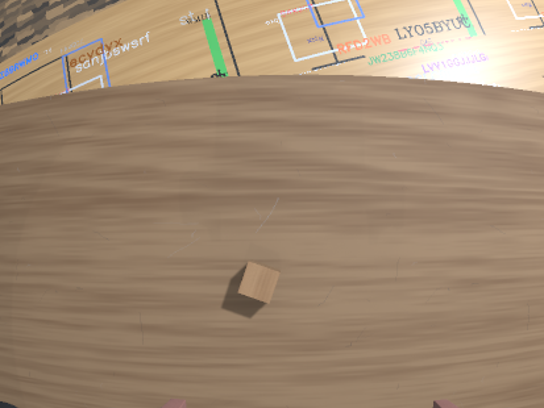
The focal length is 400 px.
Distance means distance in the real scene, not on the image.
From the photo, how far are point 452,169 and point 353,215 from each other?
0.276 feet

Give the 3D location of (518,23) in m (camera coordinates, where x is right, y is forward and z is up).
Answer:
(0.216, 0.289, 0.166)

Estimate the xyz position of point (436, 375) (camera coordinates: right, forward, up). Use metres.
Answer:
(0.124, 0.267, -0.128)

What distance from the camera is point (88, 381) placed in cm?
27.6

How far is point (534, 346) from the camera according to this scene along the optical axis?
10.41 inches

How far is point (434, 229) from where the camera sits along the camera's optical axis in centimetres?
27.6

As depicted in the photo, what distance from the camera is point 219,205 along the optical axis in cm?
28.4

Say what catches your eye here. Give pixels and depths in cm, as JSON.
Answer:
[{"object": "block", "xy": [258, 280], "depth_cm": 25.7}]

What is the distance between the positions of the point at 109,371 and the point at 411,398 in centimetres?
23.3

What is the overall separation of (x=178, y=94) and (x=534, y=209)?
29.2 centimetres

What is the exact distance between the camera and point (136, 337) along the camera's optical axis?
0.912 feet

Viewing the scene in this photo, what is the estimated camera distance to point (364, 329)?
272 mm

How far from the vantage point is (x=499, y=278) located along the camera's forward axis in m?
0.271

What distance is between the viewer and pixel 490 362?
0.265 meters
